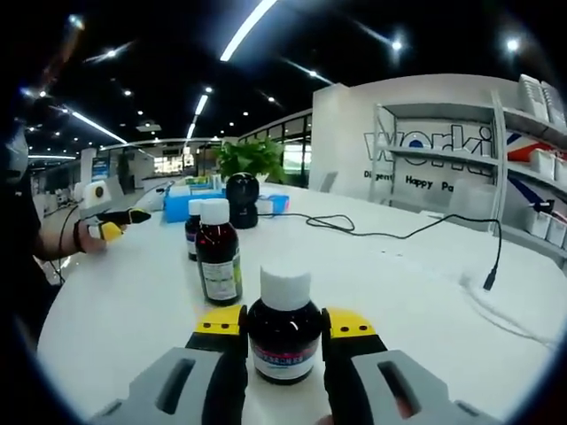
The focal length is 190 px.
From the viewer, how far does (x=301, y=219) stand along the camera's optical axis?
56.3 cm

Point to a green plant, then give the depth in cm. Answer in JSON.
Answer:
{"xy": [252, 161], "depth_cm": 77.1}

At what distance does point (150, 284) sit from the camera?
197mm

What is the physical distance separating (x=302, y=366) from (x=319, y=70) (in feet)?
11.831

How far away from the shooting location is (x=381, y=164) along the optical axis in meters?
2.424

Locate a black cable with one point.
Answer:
[404, 236]

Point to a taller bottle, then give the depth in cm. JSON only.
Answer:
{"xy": [218, 253], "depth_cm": 16.8}

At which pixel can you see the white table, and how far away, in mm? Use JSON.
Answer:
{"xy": [416, 292], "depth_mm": 204}

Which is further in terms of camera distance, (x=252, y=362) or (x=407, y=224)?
(x=407, y=224)

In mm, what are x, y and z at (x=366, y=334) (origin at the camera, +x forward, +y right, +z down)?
(70, 35, 53)

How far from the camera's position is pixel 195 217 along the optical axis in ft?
0.906

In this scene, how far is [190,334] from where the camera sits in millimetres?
137

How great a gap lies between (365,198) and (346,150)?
868 millimetres

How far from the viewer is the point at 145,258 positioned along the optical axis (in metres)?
0.264

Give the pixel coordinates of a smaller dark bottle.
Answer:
[191,235]

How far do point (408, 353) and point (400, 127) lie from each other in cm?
279.8

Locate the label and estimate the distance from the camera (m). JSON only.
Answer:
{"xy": [279, 362], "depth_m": 0.086}

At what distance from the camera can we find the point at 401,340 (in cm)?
13.2

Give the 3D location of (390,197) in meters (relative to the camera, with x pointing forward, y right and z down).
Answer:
(2.352, 1.387, -0.294)

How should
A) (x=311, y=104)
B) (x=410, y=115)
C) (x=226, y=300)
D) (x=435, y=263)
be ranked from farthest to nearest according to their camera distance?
(x=311, y=104)
(x=410, y=115)
(x=435, y=263)
(x=226, y=300)

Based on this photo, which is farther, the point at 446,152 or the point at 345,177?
the point at 345,177

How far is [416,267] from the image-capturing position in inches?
10.59

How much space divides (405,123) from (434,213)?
156.3 cm
